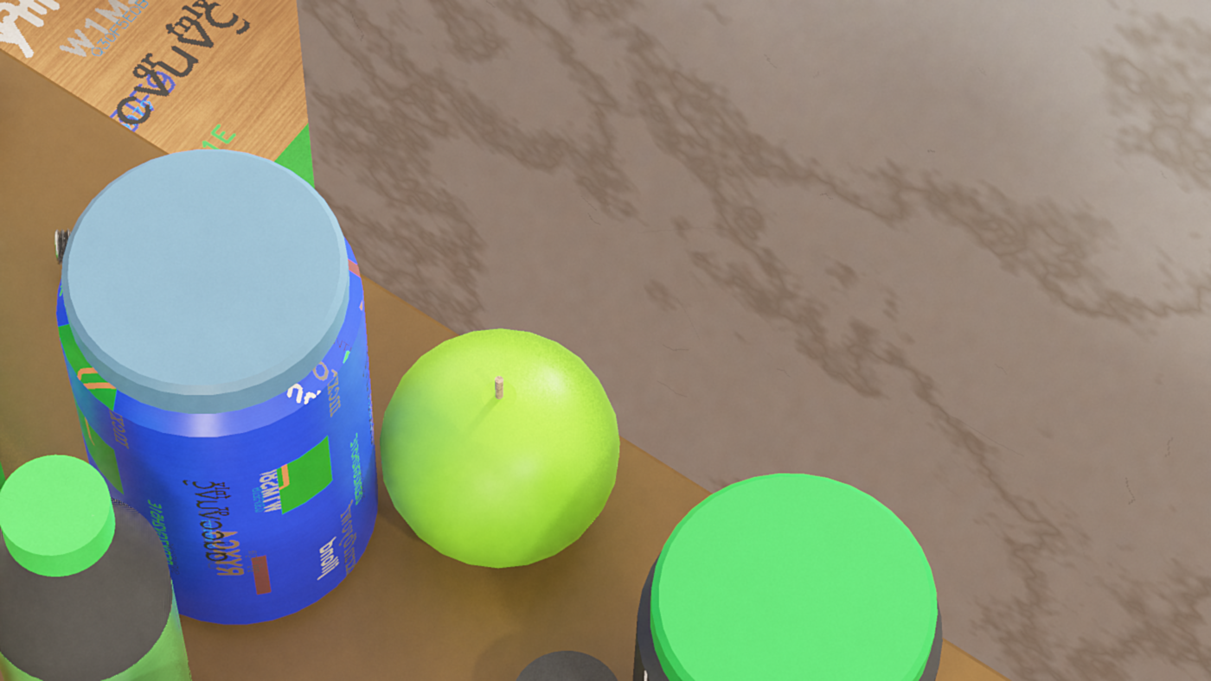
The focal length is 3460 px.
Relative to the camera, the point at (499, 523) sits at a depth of 41 inches.
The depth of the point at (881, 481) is 62 inches.
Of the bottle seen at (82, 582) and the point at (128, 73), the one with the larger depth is the point at (128, 73).
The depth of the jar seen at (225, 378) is 37 inches.
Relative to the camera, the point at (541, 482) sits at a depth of 41 inches.
